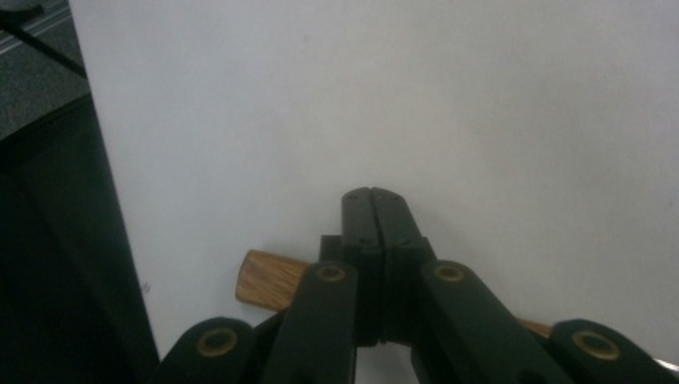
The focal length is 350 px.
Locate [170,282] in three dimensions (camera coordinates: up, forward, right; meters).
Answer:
(-0.030, 0.118, -0.057)

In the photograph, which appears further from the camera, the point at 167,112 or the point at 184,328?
the point at 167,112

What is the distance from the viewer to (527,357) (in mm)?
49

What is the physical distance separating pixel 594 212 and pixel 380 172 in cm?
6.6

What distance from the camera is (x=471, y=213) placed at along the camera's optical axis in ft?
0.359

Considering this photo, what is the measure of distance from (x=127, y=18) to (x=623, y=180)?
0.197 m

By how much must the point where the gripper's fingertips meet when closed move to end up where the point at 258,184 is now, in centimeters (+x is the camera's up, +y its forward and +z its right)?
(1.1, 0.9, -3.7)

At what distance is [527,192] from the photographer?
0.108 meters

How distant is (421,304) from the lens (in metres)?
0.069

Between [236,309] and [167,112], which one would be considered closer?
[236,309]

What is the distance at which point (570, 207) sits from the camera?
106 millimetres

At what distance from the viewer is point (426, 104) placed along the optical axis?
0.393ft

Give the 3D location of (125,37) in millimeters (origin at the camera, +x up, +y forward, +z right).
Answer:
(66, 146, -90)

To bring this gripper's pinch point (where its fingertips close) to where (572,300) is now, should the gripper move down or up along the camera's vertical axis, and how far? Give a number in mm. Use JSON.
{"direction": "down", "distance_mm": 23}

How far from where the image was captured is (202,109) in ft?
0.434

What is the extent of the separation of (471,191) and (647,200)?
5.0 centimetres

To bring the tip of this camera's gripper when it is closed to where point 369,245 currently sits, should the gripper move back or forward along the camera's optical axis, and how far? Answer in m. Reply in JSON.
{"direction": "back", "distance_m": 0.036}

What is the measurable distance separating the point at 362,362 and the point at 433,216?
49 millimetres

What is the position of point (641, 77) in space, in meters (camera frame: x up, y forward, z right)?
(0.037, 0.111, 0.098)

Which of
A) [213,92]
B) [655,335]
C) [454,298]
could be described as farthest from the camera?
[213,92]

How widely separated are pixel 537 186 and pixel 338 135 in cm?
6.6

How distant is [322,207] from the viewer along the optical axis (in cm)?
11.6

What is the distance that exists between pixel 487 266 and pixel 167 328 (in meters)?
0.105

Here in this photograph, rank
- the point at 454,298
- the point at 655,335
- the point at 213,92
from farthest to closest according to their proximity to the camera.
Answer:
the point at 213,92 > the point at 655,335 > the point at 454,298

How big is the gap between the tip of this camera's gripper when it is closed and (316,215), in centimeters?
1.7

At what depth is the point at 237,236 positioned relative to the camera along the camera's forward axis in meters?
0.118

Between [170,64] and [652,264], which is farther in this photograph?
[170,64]
